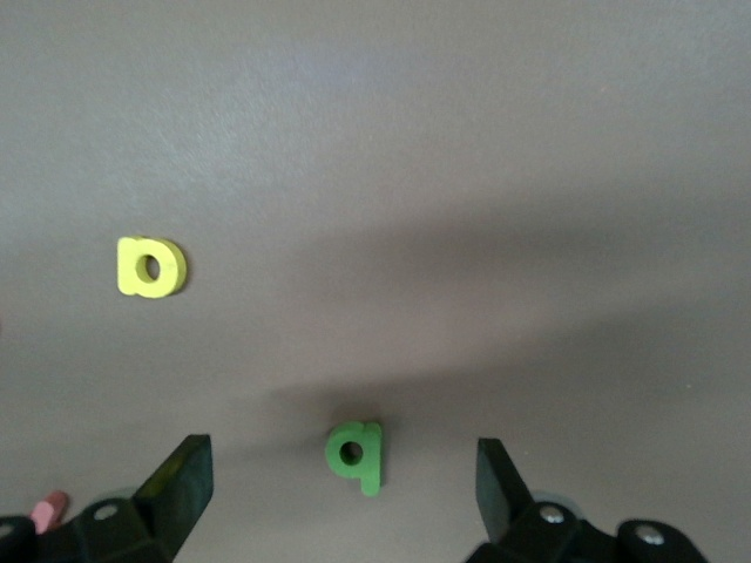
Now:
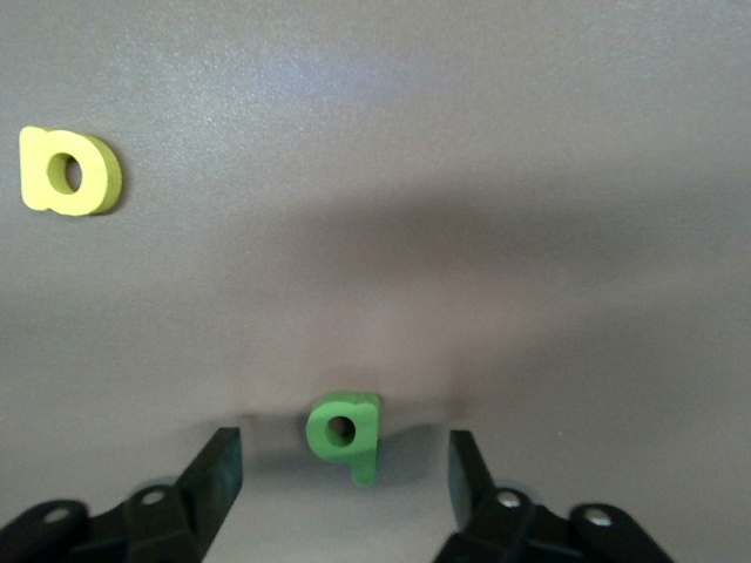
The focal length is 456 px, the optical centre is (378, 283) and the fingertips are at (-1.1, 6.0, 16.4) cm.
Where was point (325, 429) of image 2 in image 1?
[340, 452]
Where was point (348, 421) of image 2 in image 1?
[358, 445]
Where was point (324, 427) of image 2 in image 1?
[339, 450]
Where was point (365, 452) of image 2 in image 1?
[371, 468]
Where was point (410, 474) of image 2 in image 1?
[412, 482]
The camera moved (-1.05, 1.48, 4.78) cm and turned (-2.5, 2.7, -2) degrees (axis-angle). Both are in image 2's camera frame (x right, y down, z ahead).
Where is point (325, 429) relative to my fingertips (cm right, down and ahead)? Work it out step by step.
Same point in image 1: (340, 452)
Lens distortion: small
Without the rotation = (340, 452) rotated by (2.5, -2.7, 2) degrees = (314, 429)
Disparity in x = 314 − 325 = -11 px
Pixels from centre = 314 − 378 = -64 px
Depth = (focal length × move right − pixels from centre × move ahead) / disparity = (456 × (-1.05) − (-64) × 4.78) / (-11) = (-478.8 − (-305.92)) / (-11) = -172.88 / (-11) = 15.7 cm
Right of the camera = (x − centre x) × depth / focal length = (325 − 378) × 15.7 / 456 = -1.8 cm
Down from the camera = (y − centre y) × depth / focal length = (429 − 283) × 15.7 / 456 = 5.0 cm
Offset = (right, down, depth) − fingertips = (-1.8, 5.0, 15.7) − (-1.1, 6.0, 16.4) = (-0.7, -1.0, -0.7) cm
If I closed now, would that point be between the fingertips? yes
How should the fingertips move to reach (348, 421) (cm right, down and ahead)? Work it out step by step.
Same point in image 1: (358, 445)
Lens distortion: small
Without the rotation = (358, 445) rotated by (2.5, -2.7, 2) degrees = (332, 422)
Disparity in x = 332 − 348 = -16 px
Pixels from centre = 332 − 378 = -46 px
Depth = (focal length × move right − pixels from centre × move ahead) / disparity = (456 × (-1.05) − (-46) × 4.78) / (-16) = (-478.8 − (-219.88)) / (-16) = -258.92 / (-16) = 16.2 cm
Right of the camera = (x − centre x) × depth / focal length = (348 − 378) × 16.2 / 456 = -1.1 cm
Down from the camera = (y − centre y) × depth / focal length = (421 − 283) × 16.2 / 456 = 4.9 cm
Offset = (right, down, depth) − fingertips = (-1.1, 4.9, 16.2) − (-1.1, 6.0, 16.4) = (0.0, -1.1, -0.2) cm
If I closed now, would that point be between the fingertips? maybe
